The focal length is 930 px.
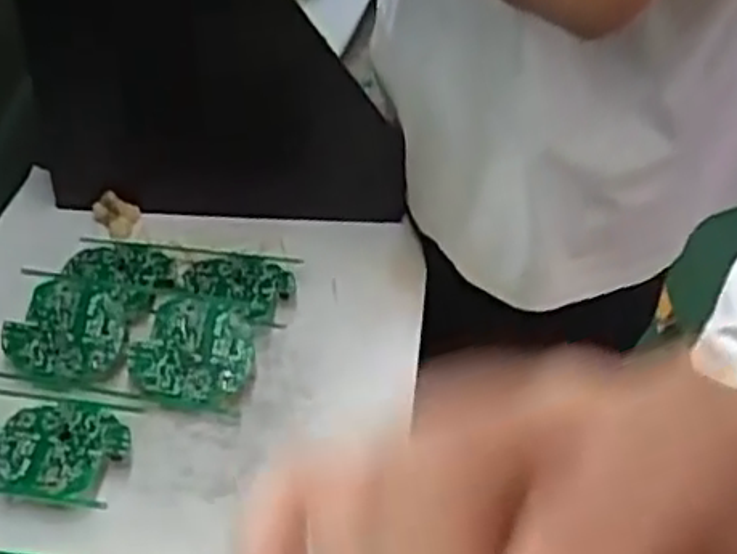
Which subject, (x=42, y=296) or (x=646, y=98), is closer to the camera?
(x=646, y=98)

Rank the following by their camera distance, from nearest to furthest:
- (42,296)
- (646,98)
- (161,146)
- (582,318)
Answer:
(646,98)
(42,296)
(582,318)
(161,146)

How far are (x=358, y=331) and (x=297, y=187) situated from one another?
352 millimetres

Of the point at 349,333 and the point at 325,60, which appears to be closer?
the point at 349,333

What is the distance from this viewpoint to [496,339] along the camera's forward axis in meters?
0.794

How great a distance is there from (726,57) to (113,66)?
47.6 centimetres

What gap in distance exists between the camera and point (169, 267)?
82.3cm

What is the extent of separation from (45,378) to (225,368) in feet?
0.466

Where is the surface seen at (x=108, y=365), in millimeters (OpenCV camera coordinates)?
(-207, 70, 723)

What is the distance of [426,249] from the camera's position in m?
0.864

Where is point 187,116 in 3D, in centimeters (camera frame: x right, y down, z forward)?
(-17.6, -15.6, 90.2)

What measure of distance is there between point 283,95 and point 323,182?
219 millimetres

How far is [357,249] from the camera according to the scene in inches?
34.56

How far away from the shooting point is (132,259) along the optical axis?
0.825 meters

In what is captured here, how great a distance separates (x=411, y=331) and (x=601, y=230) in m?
0.176

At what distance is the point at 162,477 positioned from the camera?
2.176 ft

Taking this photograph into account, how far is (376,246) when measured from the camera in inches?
34.98

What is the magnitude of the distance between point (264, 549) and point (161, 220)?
781mm

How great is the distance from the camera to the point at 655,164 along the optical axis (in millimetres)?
720

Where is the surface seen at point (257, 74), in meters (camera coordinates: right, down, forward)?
(-0.104, -0.188, 0.873)

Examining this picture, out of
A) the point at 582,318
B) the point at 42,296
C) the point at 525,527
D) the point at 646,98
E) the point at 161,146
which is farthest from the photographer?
the point at 161,146

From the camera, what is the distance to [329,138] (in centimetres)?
105.5

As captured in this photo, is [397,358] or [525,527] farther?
[397,358]
